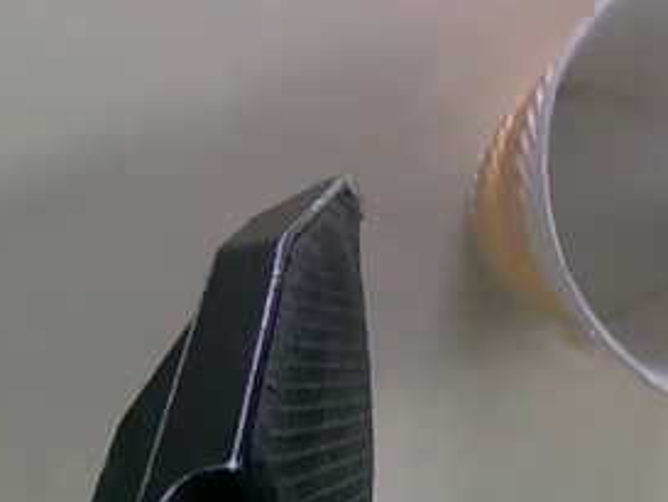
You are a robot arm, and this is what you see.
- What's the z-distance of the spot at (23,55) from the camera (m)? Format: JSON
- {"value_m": 0.20}
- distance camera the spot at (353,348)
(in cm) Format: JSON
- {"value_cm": 9}
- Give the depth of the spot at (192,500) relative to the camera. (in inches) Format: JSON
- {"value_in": 3}
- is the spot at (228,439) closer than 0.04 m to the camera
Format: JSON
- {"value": false}
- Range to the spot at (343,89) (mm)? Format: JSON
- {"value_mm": 215}
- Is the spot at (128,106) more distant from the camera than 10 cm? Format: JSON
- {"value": true}
